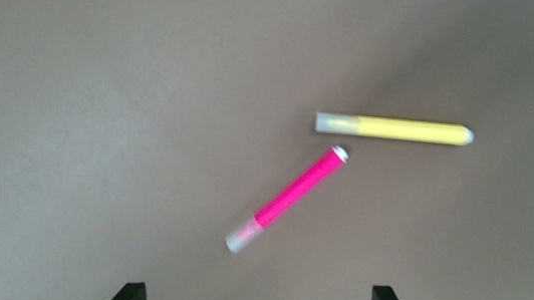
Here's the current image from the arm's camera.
Prompt: Estimate the sideways and vertical offset of the yellow pen located at (394,127) from the gripper's line of sight. Use inches. Number only. Positive means right and down.
Response: 4, -2

Prompt: Please say distance from gripper finger tip until the magenta pen located at (288,201). Use inches. Number only.
Response: 7

Prompt: Tell me how much farther the gripper must advance to line up with the yellow pen located at (394,127). Use inches. Number only.
Response: 7

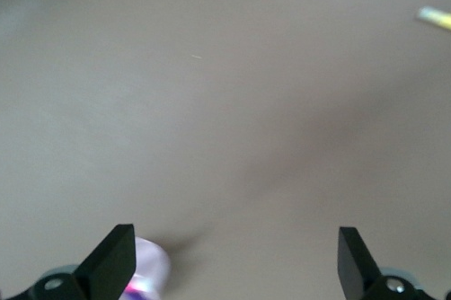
Prompt: Estimate the sideways and vertical offset of the holder located at (145,269) from the gripper's line of sight. Use inches. Number only. Count right and down as positive.
Response: -6, 8

Prompt: Tell me how much farther the gripper must advance to line up with the holder located at (145,269). Use inches. Number only.
Response: 13

